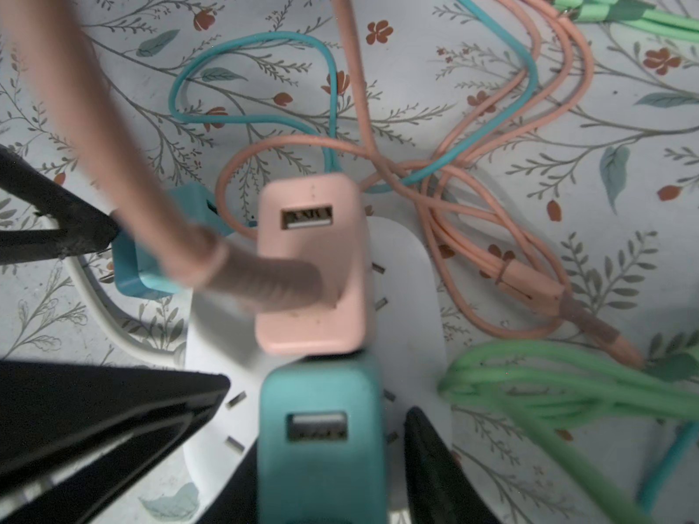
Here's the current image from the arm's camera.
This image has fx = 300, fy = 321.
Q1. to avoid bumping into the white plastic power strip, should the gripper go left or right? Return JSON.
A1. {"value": "left"}

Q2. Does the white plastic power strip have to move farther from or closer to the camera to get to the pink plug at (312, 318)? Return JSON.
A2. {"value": "closer"}

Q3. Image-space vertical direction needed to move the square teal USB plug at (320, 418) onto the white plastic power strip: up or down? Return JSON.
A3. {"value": "up"}

